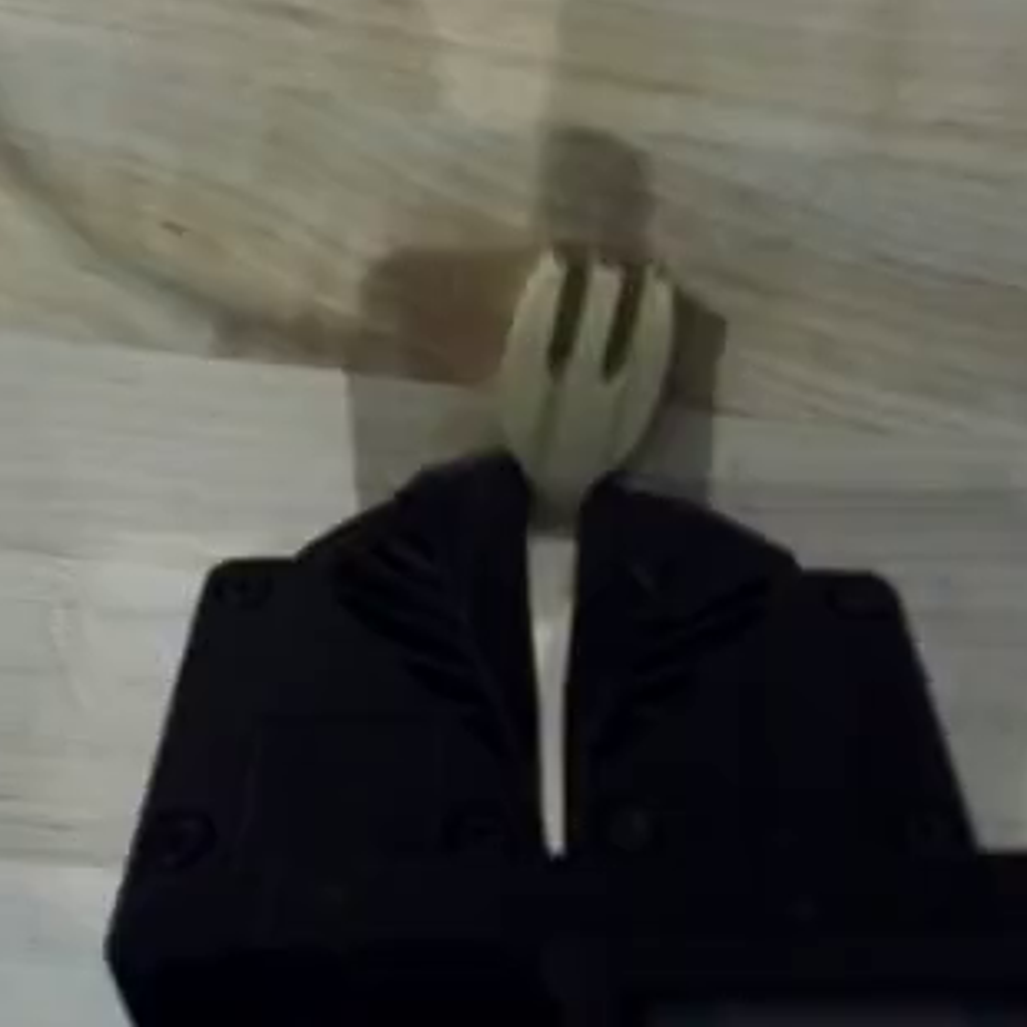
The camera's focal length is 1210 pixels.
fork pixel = (578, 362)
